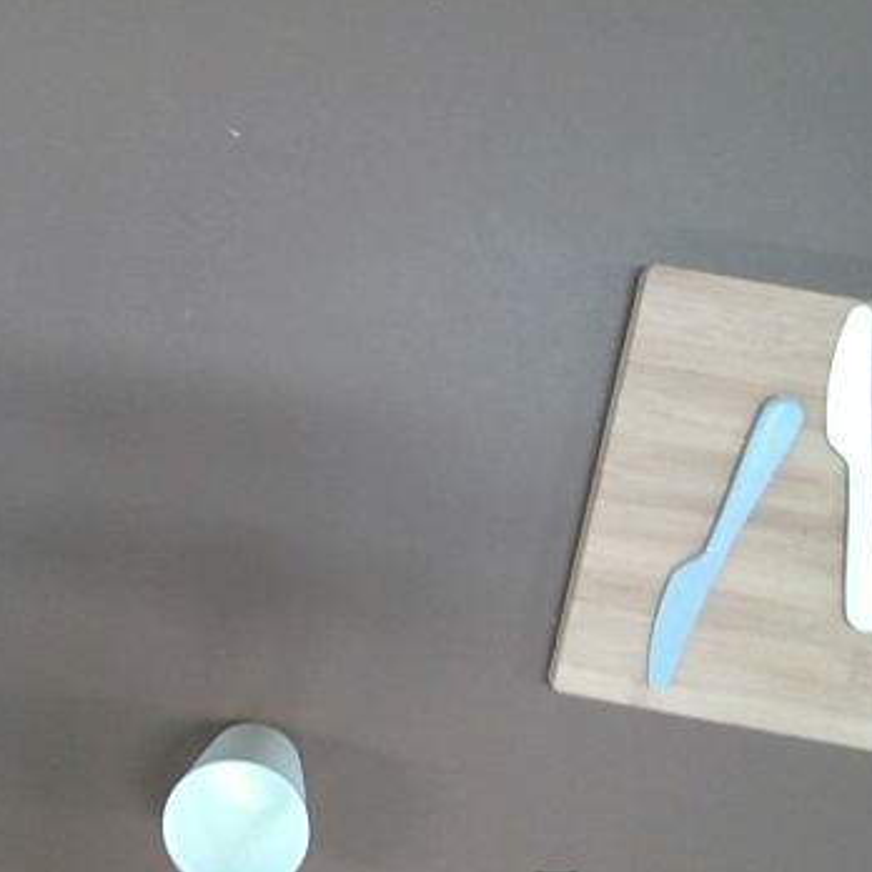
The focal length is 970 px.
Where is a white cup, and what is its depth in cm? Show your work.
Pixel: (236, 823)
Opposite edges: (191, 767), (300, 863)
Size in the image = sqrt((300 - 191)^2 + (863 - 767)^2) = 145 px
Real size ≈ 7.6 cm
Depth = focal length * real size / size in the image = 970 * 7.6 / 145 = 50.8 cm
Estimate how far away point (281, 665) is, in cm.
57.2
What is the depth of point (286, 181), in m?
0.522
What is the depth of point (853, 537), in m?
0.527
